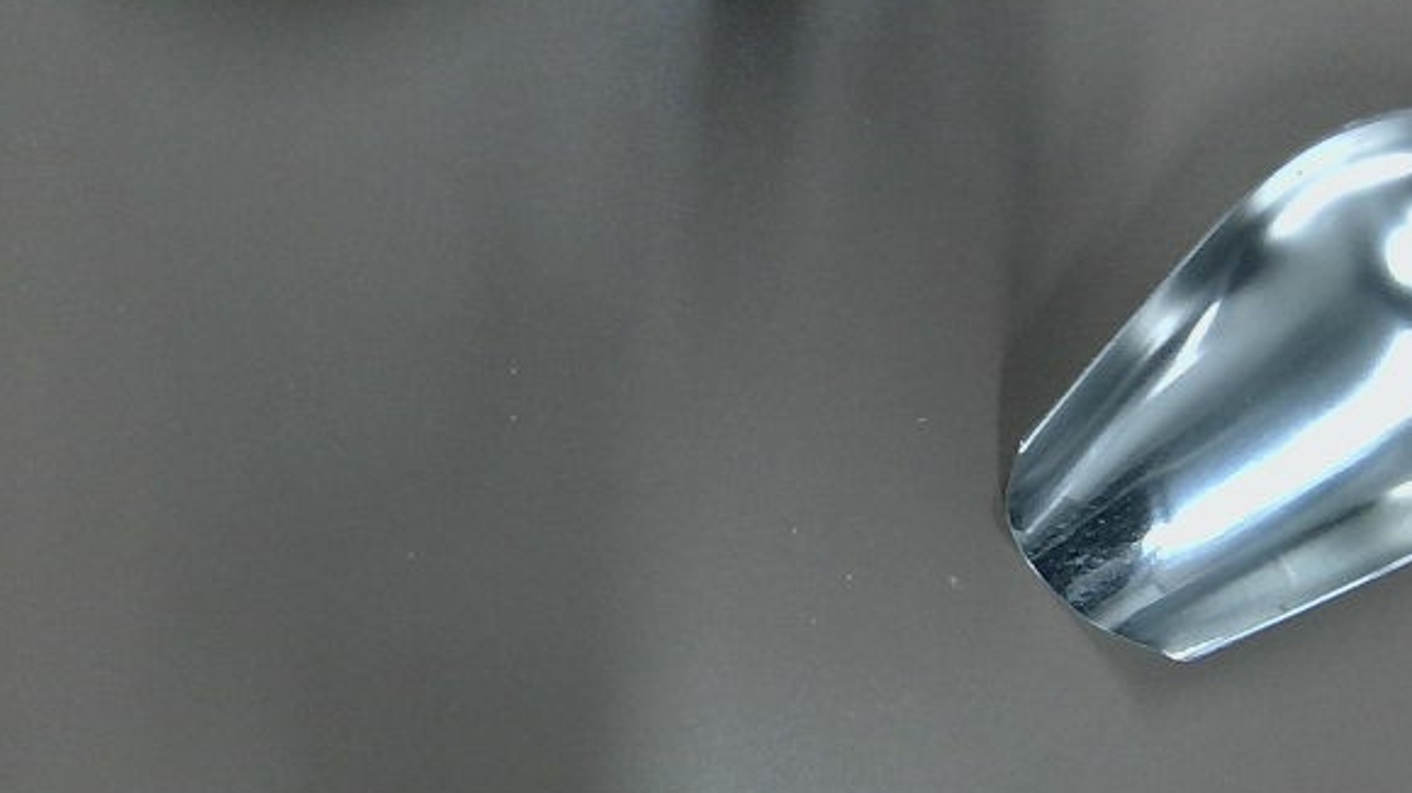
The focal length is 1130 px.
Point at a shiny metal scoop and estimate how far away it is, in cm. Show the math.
Position in the image: (1320, 407)
Edge pixels: (1225, 219), (1398, 565)
Size in pixels = sqrt((1398 - 1225)^2 + (565 - 219)^2) = 387 px
True size ≈ 9.5 cm
Distance from the camera = focal length * true size / size in pixels = 1130 * 9.5 / 387 = 27.7 cm
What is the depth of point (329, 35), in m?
0.28
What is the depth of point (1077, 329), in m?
0.29
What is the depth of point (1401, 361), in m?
0.27
